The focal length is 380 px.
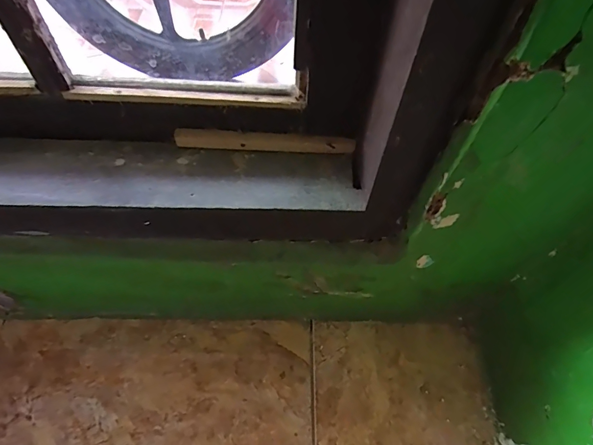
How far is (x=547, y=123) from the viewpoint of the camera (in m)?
0.229

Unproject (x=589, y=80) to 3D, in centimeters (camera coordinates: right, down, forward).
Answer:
(15.5, -7.5, 20.4)

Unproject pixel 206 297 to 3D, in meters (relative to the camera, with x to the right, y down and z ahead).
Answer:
(-0.112, 0.094, 0.479)

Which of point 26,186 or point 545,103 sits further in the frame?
point 26,186

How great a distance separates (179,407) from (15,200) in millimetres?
290

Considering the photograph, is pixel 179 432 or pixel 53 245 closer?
pixel 53 245

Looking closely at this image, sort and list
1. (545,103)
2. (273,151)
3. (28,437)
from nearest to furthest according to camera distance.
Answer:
1. (545,103)
2. (273,151)
3. (28,437)

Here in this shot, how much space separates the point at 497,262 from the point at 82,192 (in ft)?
1.366

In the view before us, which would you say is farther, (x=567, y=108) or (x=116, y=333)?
(x=116, y=333)

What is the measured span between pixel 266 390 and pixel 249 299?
11.4 cm

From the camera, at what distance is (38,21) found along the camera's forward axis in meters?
0.286

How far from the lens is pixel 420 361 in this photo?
49.8 centimetres

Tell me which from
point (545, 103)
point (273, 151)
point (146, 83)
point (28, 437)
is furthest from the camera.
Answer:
point (28, 437)

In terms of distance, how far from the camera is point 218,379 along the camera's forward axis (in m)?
0.479

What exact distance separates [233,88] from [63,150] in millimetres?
172

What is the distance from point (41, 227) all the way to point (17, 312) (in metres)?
0.225

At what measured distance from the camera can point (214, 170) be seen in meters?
0.363

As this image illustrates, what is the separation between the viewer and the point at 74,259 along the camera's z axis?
38.4 centimetres

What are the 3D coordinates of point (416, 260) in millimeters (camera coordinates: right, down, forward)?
(118, 38, 377)

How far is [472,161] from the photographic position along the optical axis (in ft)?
0.847

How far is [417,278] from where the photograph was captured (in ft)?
1.381

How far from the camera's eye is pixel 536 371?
41.9 centimetres

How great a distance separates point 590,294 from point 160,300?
1.510ft
